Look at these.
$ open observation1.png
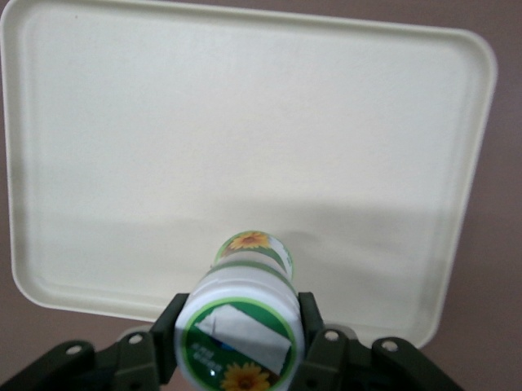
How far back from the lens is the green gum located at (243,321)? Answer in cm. About 12.3 cm.
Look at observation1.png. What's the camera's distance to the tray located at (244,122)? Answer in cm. It's roughly 26.0 cm from the lens.
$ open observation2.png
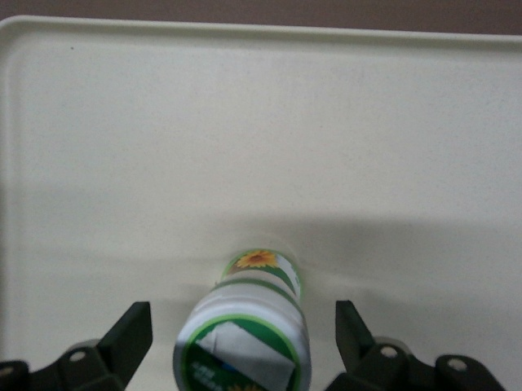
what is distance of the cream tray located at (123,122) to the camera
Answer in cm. 19.9 cm from the camera.
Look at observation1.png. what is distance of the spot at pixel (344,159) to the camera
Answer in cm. The spot at pixel (344,159) sits about 26.1 cm away.
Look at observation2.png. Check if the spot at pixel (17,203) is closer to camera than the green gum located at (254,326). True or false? false
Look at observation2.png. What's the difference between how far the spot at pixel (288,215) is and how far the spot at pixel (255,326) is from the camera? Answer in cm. The spot at pixel (288,215) is 7.9 cm farther back.
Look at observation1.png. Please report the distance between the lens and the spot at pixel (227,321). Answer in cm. Maybe 12.3 cm.
